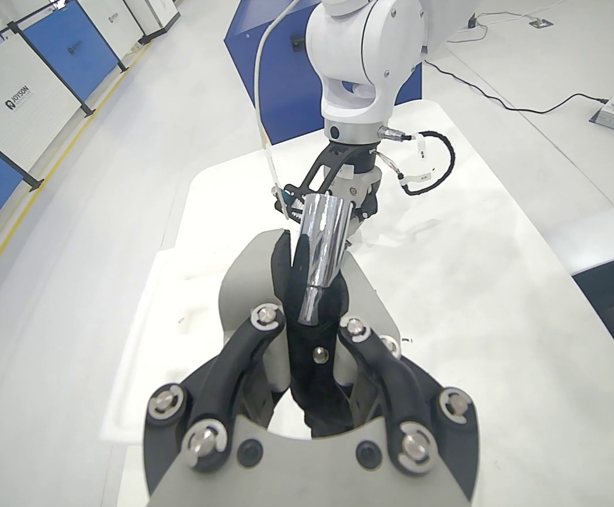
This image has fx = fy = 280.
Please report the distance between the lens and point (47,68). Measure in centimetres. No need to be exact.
307 cm
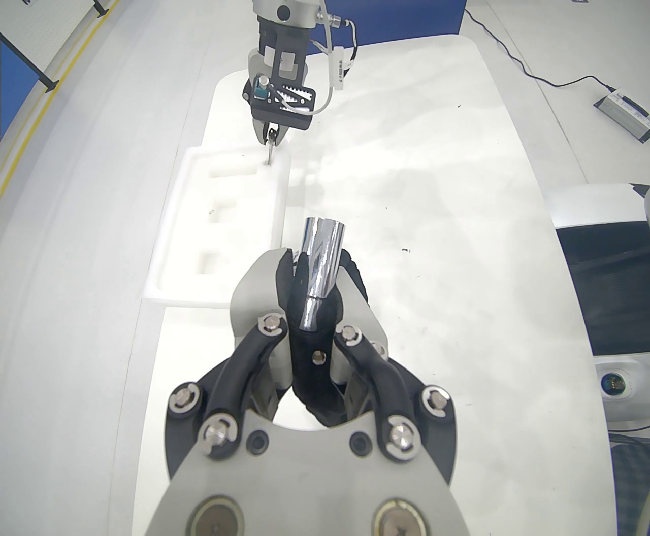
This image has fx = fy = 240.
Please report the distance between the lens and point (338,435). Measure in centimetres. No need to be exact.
6 cm
